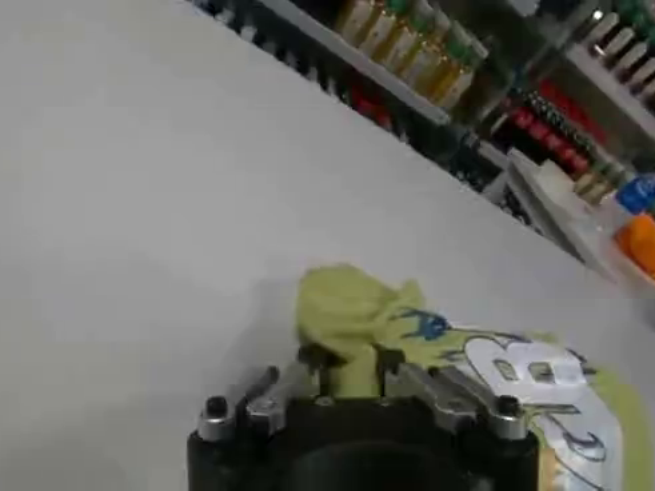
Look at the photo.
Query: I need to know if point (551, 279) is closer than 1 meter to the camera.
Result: Yes
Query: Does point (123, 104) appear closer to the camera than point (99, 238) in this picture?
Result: No
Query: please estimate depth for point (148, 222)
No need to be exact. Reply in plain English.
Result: The estimated depth of point (148, 222) from the camera is 0.22 meters.
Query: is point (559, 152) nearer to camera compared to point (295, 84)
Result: No
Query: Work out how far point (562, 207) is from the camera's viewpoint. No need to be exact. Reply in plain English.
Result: Point (562, 207) has a depth from the camera of 1.06 meters.
